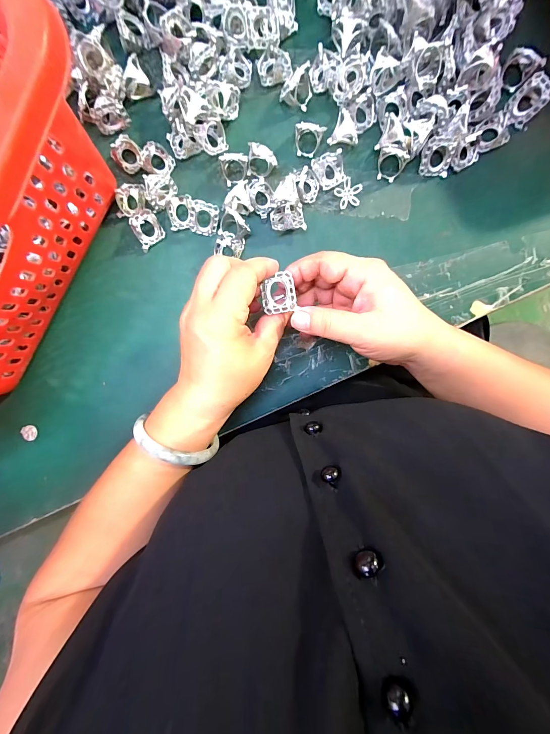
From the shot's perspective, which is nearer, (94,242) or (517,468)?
(517,468)

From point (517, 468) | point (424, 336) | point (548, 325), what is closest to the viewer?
point (517, 468)

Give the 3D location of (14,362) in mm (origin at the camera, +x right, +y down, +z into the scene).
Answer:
(-242, -4, 283)

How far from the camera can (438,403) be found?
0.771 feet

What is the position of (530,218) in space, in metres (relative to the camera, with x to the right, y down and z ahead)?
(0.239, -0.139, 0.286)

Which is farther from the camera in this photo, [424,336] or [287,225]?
[287,225]

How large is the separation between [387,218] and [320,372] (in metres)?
0.160

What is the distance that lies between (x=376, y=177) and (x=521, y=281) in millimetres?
168

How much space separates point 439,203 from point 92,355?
1.214ft

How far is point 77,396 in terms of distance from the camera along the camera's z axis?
307 millimetres

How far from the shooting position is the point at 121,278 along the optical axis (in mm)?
304

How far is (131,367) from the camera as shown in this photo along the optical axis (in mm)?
310

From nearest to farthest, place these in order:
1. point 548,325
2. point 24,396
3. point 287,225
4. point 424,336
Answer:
point 424,336 < point 287,225 < point 24,396 < point 548,325

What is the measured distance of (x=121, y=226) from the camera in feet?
0.997

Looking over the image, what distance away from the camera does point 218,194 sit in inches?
11.69

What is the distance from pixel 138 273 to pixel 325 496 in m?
0.269

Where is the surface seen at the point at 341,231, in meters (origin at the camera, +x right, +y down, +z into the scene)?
(0.064, -0.129, 0.292)

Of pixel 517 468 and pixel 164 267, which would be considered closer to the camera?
pixel 517 468

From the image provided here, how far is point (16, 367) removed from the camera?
0.288 meters

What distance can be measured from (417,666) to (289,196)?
0.305 metres

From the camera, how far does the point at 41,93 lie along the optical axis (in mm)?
159

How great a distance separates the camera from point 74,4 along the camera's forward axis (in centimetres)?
28.5

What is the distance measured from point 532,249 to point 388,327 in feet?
0.643
